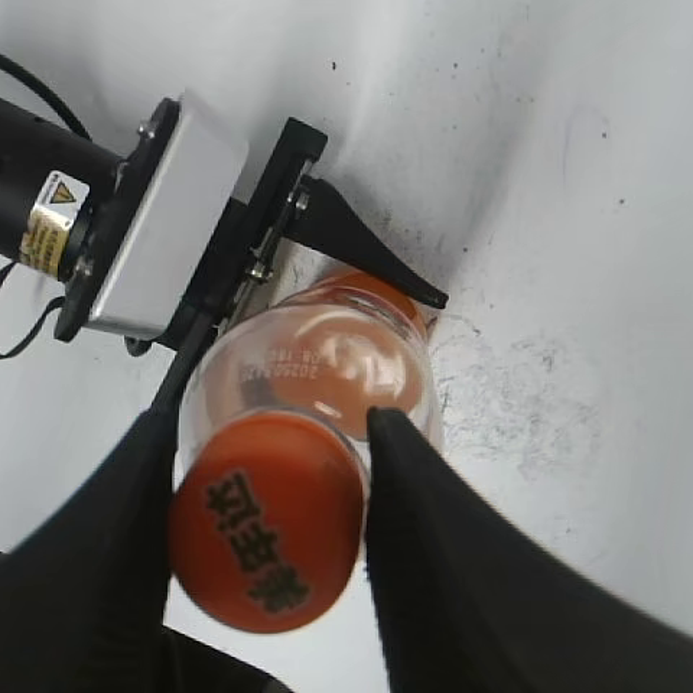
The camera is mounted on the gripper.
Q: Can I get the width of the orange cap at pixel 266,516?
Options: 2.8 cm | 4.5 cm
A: 2.8 cm
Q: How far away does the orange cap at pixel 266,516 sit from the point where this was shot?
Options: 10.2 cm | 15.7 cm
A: 10.2 cm
